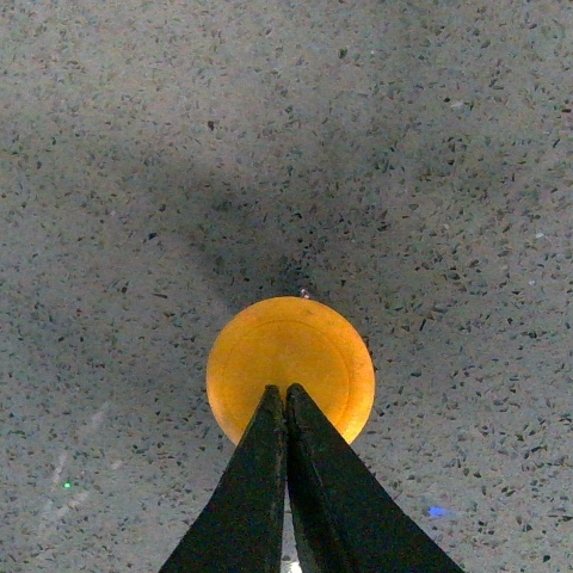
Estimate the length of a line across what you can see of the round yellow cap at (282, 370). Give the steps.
Actual size ≈ 3.7 cm
Opposite edges: (207, 370), (374, 370)
Size in the image = 374 - 207 = 167 px
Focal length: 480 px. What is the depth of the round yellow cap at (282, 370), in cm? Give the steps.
Depth = focal length · actual size / size in the image = 480 · 3.7 / 167 = 10.6 cm
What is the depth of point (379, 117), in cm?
17.5
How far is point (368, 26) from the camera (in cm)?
17.7
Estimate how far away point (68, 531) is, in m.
0.196
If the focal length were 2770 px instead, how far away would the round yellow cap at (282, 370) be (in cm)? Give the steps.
Depth = focal length · actual size / size in the image = 2770 · 3.7 / 167 = 61.4 cm
